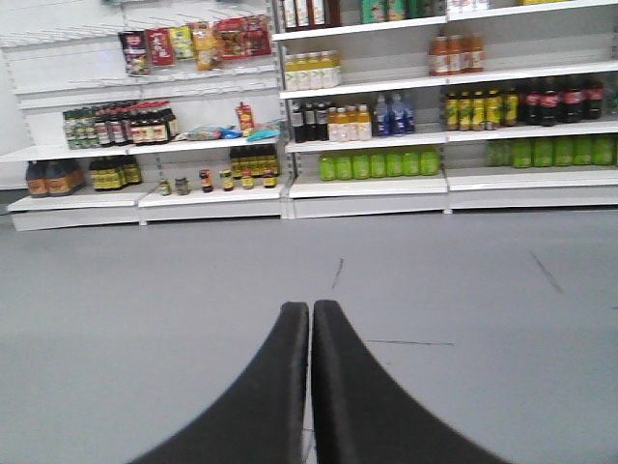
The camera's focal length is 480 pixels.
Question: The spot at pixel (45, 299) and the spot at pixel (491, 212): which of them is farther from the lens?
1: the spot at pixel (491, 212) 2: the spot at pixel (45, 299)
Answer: 1: the spot at pixel (491, 212)

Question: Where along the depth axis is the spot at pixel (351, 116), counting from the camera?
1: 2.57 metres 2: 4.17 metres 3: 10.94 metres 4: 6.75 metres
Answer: 1: 2.57 metres

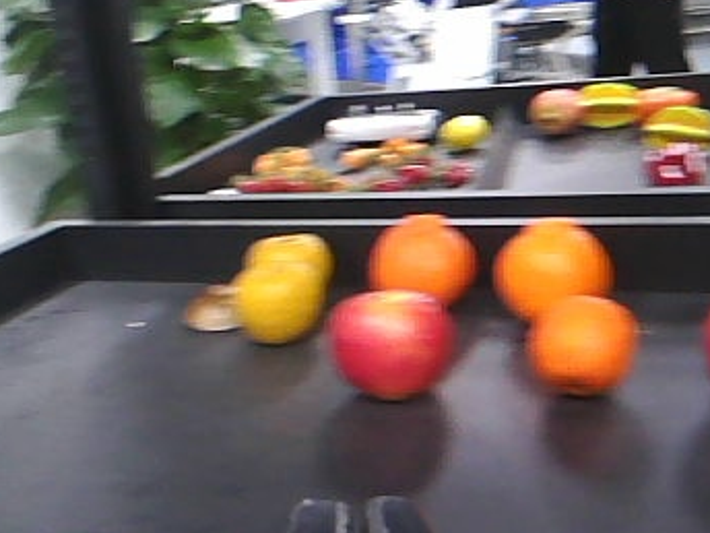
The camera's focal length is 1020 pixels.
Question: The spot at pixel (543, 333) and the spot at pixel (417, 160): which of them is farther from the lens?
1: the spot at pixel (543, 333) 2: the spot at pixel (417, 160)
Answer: 2: the spot at pixel (417, 160)

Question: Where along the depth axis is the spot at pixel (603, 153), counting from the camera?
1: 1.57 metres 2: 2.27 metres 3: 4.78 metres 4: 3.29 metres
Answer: 1: 1.57 metres

